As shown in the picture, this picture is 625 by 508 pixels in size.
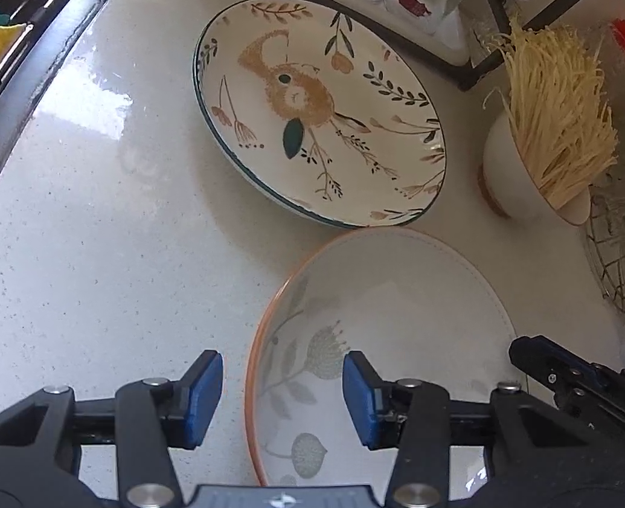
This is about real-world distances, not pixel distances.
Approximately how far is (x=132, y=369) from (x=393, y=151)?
230mm

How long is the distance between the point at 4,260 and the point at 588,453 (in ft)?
0.76

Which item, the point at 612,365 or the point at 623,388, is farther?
the point at 612,365

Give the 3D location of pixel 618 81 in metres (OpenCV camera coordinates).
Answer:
(0.361, -0.201, 0.414)

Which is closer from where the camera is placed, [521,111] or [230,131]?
[230,131]

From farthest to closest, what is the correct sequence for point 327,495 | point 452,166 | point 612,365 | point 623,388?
1. point 612,365
2. point 452,166
3. point 623,388
4. point 327,495

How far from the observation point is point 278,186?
0.26 meters

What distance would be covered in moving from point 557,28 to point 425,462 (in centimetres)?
40.3

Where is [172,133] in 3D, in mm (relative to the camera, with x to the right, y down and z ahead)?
(-81, -71, 248)

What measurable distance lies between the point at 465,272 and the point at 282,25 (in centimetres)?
21.5

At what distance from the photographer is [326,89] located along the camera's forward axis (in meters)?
0.31

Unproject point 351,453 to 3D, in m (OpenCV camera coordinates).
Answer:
(0.021, 0.103, 0.217)

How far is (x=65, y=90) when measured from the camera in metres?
0.22

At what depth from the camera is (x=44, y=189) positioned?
0.20 meters

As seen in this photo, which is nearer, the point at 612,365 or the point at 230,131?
the point at 230,131

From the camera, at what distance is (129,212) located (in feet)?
0.73

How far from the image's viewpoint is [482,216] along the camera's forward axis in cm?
36.2

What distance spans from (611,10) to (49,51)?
596 mm

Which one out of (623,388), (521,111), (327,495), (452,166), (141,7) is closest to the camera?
(327,495)

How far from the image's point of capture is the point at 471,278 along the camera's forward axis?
0.23 m

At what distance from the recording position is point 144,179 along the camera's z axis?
0.23 m

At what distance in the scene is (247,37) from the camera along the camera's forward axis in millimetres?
283

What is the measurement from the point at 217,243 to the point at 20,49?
185mm
